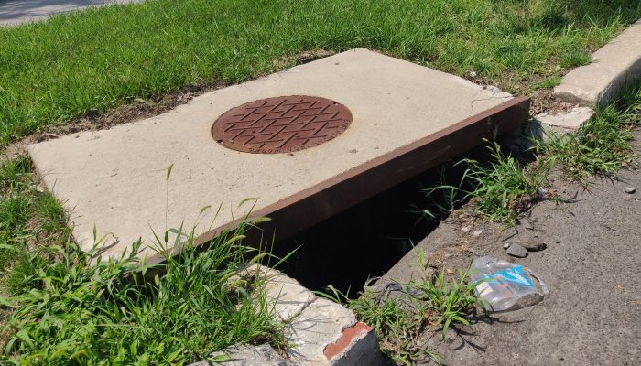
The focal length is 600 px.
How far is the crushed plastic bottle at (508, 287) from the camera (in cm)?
251.0
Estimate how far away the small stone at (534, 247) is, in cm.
278.9
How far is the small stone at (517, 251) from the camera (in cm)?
276.0
